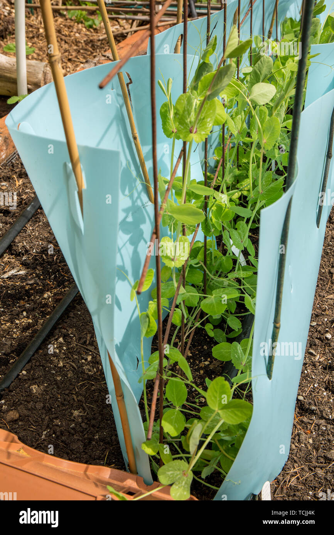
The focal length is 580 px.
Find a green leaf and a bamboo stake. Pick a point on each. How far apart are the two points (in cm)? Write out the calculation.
Green leaf: pixel (205, 121), depth ≈ 69.2 cm
Bamboo stake: pixel (123, 415), depth ≈ 74.1 cm
Difference in the image plane ≈ 37.6 cm
Depth difference = 74.1 − 69.2 = 4.9 cm
Total distance = √(difference in the image plane² + depth difference²) = √(37.6² + 4.9²) = 37.9 cm
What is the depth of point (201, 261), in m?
1.044
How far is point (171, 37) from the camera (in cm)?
108.4
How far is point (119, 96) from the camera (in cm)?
91.5
